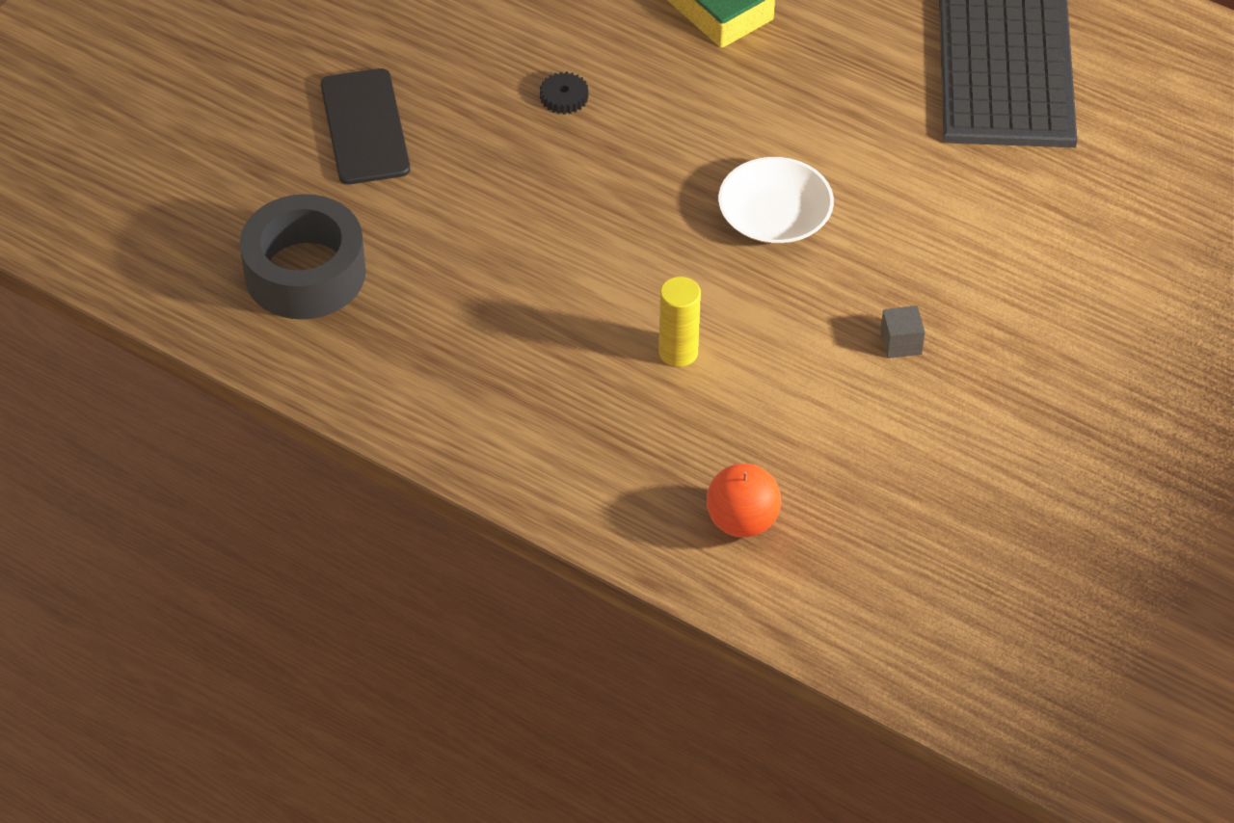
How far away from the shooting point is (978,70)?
9.472 feet

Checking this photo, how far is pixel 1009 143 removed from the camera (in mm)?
2843

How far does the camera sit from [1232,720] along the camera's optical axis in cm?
244.2

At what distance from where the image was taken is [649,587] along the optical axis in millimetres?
2522

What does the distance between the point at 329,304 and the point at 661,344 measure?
31.5 centimetres

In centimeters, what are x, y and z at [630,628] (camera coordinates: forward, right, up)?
(331.3, 1.5, -24.9)

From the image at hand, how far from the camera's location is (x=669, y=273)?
2.744 metres

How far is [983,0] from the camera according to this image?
2.949m

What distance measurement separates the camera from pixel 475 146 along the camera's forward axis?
111.97 inches

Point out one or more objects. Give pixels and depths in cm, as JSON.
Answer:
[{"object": "cube", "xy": [902, 331], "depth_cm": 265.9}, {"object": "gear", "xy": [564, 92], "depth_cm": 287.3}]

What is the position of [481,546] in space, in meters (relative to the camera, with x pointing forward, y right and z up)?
(3.383, -0.158, -0.158)

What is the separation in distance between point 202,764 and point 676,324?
902 mm

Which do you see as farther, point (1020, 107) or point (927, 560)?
point (1020, 107)

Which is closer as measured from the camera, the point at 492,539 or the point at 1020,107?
the point at 492,539

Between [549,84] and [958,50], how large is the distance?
0.413 meters

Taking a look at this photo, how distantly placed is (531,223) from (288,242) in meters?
0.233

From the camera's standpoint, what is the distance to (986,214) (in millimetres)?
2792
